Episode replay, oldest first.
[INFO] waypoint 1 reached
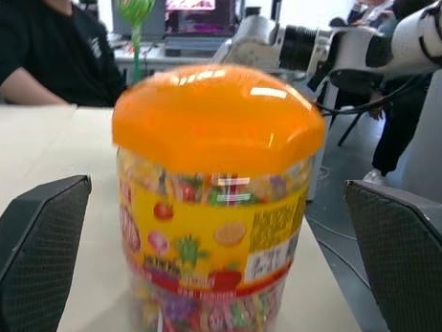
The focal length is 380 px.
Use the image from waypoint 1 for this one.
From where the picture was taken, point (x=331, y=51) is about 0.470 m away.
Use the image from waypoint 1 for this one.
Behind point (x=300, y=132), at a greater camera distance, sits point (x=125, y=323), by 0.105 m.
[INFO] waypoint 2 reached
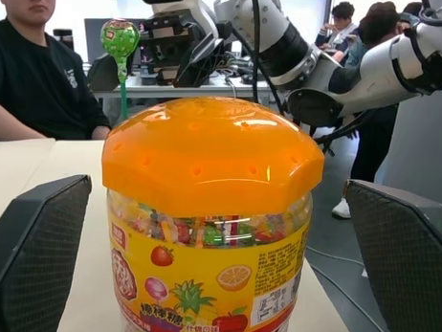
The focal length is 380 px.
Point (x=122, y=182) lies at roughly 0.201 m from the camera.
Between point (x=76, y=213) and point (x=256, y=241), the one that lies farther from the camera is point (x=256, y=241).
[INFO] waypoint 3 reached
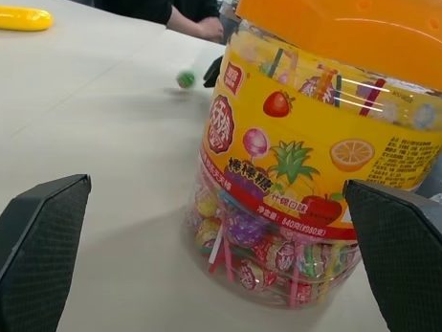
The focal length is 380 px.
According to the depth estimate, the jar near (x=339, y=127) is 0.170 m from the camera.
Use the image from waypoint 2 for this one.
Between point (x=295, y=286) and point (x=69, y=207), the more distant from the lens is point (x=295, y=286).
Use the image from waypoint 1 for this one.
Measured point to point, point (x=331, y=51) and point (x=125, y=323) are 0.384 m apart.
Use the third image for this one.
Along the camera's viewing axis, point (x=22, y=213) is 0.068 m out.
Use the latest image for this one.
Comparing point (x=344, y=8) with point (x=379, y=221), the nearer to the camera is point (x=379, y=221).
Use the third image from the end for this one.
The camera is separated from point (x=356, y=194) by 0.104 m.
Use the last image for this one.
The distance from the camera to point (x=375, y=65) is 0.151 m.
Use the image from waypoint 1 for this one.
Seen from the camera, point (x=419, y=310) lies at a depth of 0.073 m.
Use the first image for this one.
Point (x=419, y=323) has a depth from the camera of 0.073 m.
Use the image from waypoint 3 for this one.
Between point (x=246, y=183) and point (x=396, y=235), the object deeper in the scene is point (x=246, y=183).
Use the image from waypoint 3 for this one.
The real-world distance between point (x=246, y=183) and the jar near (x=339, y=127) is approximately 0.060 m.
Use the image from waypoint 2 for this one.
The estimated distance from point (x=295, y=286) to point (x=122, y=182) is 0.129 m.
